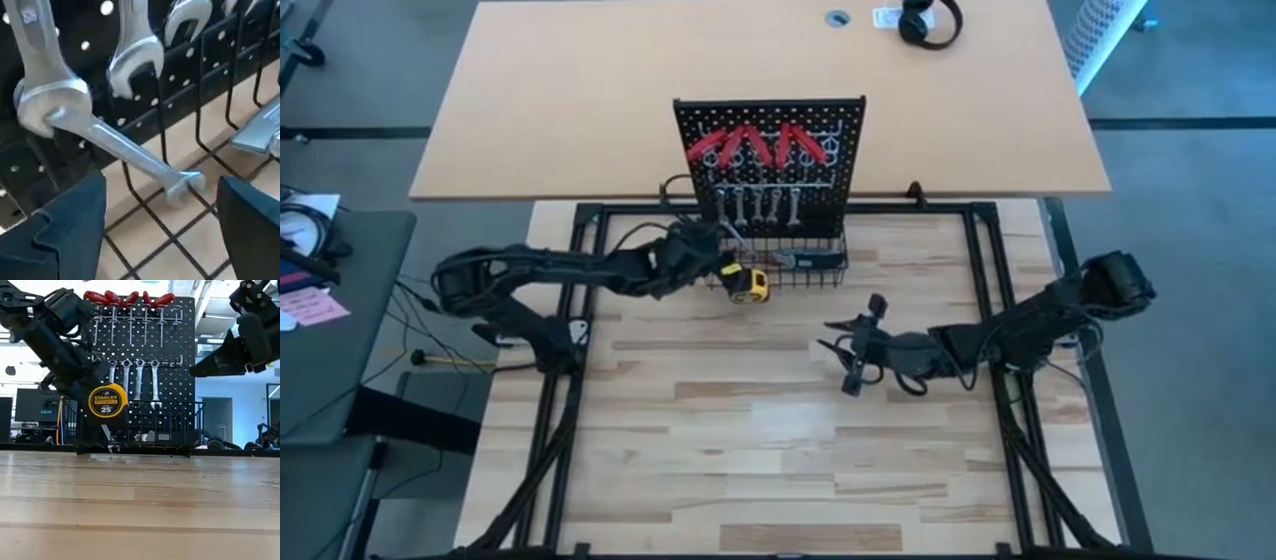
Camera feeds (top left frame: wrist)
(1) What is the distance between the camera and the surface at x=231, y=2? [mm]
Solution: 158mm
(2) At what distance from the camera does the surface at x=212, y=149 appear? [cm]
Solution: 24.7cm
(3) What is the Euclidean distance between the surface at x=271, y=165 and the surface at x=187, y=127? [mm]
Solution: 66mm
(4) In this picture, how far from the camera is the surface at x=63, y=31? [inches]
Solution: 4.6in
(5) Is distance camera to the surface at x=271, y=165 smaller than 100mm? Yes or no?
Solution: no
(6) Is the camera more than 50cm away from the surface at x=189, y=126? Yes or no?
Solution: no
